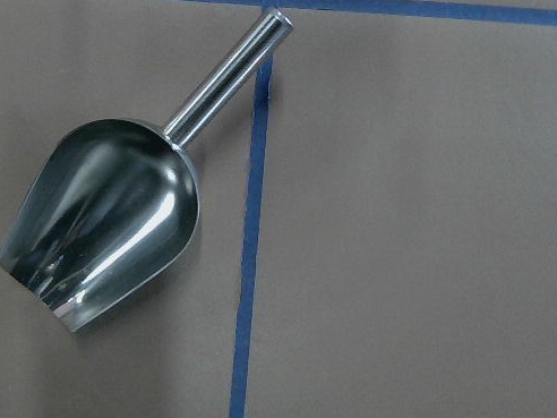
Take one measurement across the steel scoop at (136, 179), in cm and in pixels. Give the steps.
Real span ≈ 23.4 cm
Endpoints: (33, 292), (285, 17)
Span in the image = √((285 - 33)² + (292 - 17)²) = 373 px
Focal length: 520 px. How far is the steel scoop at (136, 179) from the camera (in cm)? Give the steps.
Depth = focal length × real span / span in the image = 520 × 23.4 / 373 = 32.6 cm
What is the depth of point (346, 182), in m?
0.342
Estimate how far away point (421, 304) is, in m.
0.344
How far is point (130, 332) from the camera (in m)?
0.352
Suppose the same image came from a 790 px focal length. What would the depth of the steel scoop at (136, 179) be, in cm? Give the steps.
Depth = focal length × real span / span in the image = 790 × 23.4 / 373 = 49.6 cm
